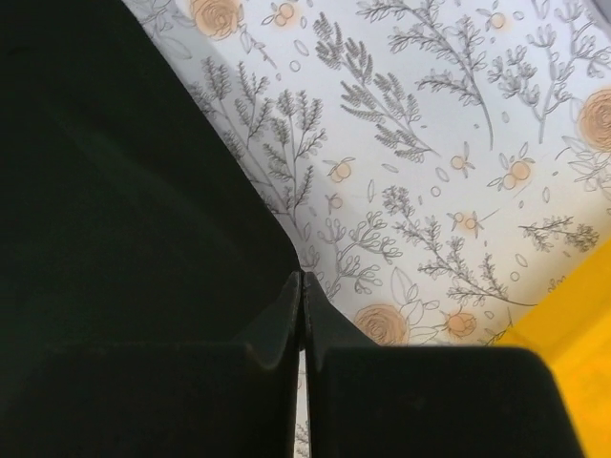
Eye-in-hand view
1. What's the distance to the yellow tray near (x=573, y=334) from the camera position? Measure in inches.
7.8 inches.
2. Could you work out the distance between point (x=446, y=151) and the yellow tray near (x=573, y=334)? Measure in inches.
4.9 inches.
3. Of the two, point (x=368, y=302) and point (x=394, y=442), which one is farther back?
Point (x=368, y=302).
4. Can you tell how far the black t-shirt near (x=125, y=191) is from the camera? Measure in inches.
8.8 inches.
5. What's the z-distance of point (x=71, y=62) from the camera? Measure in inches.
8.4 inches.
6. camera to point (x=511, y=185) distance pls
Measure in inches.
9.5 inches.
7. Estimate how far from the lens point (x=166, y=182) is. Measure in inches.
8.7 inches.
